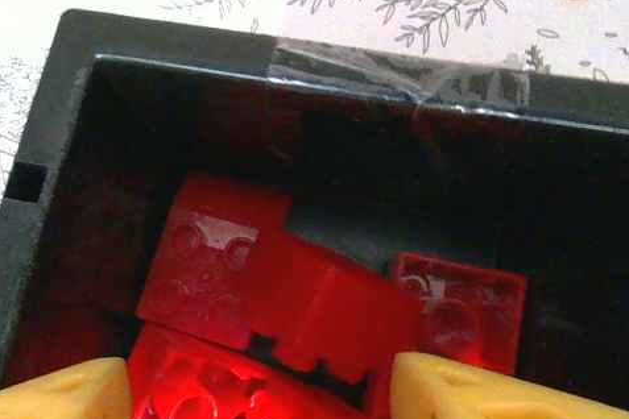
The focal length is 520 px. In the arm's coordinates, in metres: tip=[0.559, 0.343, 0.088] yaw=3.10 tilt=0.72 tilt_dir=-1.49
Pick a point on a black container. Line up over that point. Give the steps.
Black container: at (536, 177)
Going straight down, the gripper lands at: (274, 366)
Offset right in the image ~ 0.056 m
Offset up in the image ~ 0.037 m
Image right, in the arm's axes = (cos(yaw), sin(yaw)) = (cos(3.10), sin(3.10)) = (-0.999, 0.042)
Image up, in the arm's axes = (-sin(yaw), cos(yaw)) = (-0.042, -0.999)
Move = offset right * image right + offset up * image up = 0.056 * (-0.999, 0.042) + 0.037 * (-0.042, -0.999) = (-0.057, -0.035) m
Goal = tip + move = (0.559, 0.343) + (-0.057, -0.035) = (0.502, 0.308) m
Distance to move = sqrt((-0.057)**2 + (-0.035)**2) = 0.067 m
Lined up before moving (within 0.02 m)? 0.067 >= 0.02, so no
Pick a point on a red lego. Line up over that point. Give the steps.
Red lego: at (216, 218)
Going straight down, the gripper lands at: (274, 366)
Offset right in the image ~ -0.015 m
Offset up in the image ~ 0.038 m
Image right, in the arm's axes = (cos(yaw), sin(yaw)) = (cos(3.10), sin(3.10)) = (-0.999, 0.042)
Image up, in the arm's axes = (-sin(yaw), cos(yaw)) = (-0.042, -0.999)
Move = offset right * image right + offset up * image up = -0.015 * (-0.999, 0.042) + 0.038 * (-0.042, -0.999) = (0.013, -0.039) m
Goal = tip + move = (0.559, 0.343) + (0.013, -0.039) = (0.572, 0.304) m
Distance to move = sqrt(0.013**2 + (-0.039)**2) = 0.041 m
Lined up before moving (within 0.02 m)? 0.041 >= 0.02, so no
